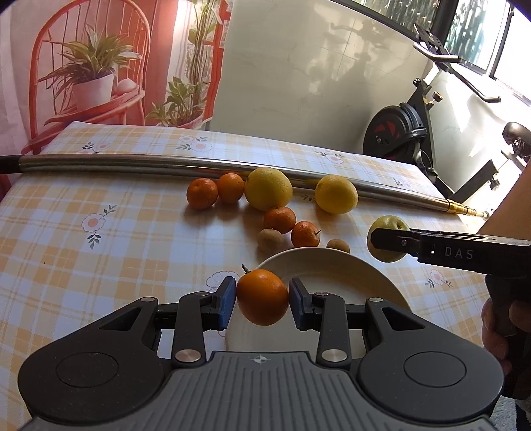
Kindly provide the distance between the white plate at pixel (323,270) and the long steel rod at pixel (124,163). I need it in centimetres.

29.3

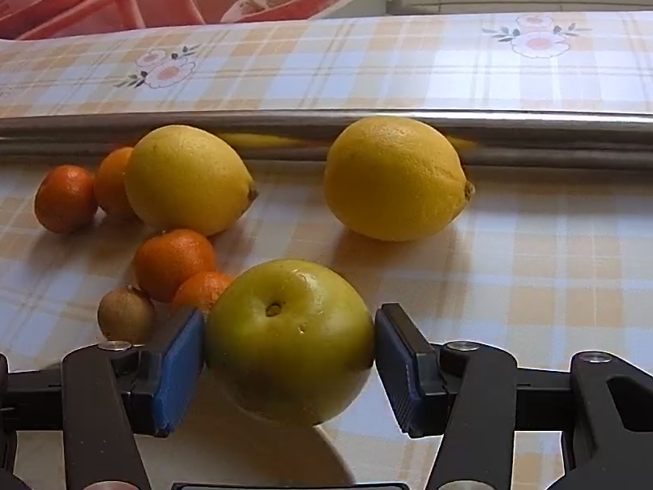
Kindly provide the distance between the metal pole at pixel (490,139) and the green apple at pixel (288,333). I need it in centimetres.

18.7

